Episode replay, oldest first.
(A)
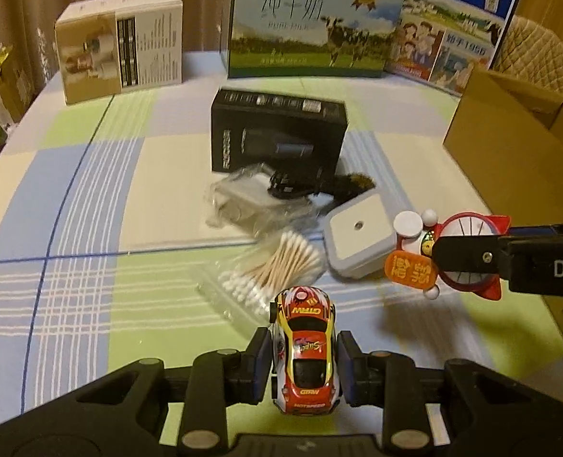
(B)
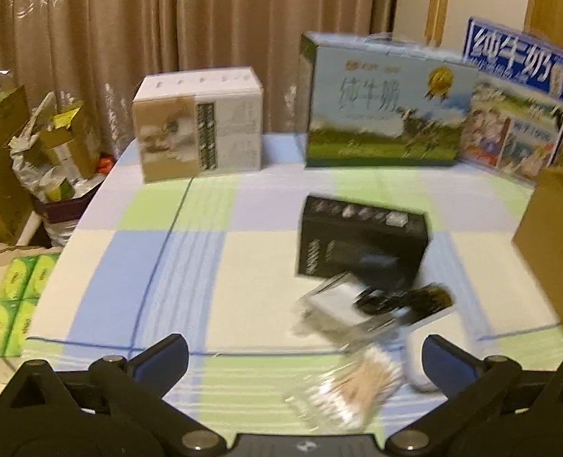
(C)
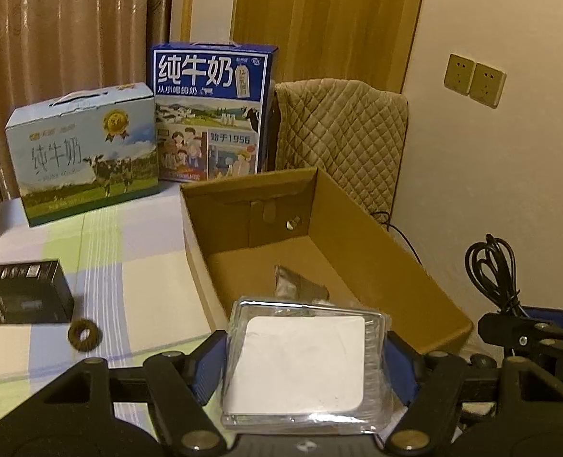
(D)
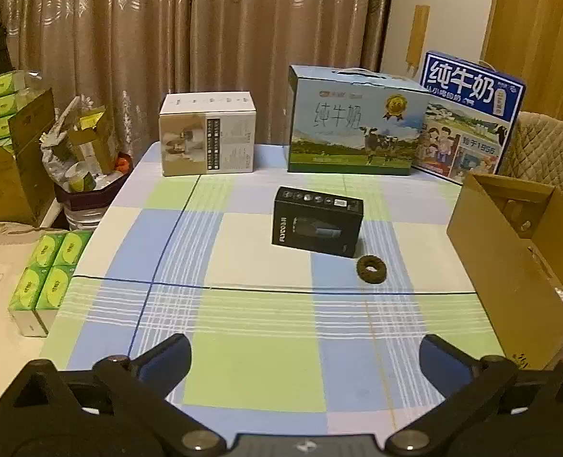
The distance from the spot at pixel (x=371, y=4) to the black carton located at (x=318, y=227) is 51 inches.
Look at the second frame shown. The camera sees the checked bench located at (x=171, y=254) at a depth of 16 inches.
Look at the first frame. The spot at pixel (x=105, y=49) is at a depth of 16 inches.
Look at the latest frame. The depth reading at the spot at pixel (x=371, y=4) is 51 inches.
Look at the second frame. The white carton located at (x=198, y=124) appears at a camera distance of 19 inches.
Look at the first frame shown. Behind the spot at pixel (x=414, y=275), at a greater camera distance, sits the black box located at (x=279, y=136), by 6 inches.
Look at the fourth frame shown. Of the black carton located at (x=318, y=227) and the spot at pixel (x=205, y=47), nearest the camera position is the black carton located at (x=318, y=227).
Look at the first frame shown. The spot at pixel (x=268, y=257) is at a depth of 11 inches.
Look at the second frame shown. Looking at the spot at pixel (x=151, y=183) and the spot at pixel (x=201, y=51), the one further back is the spot at pixel (x=201, y=51).
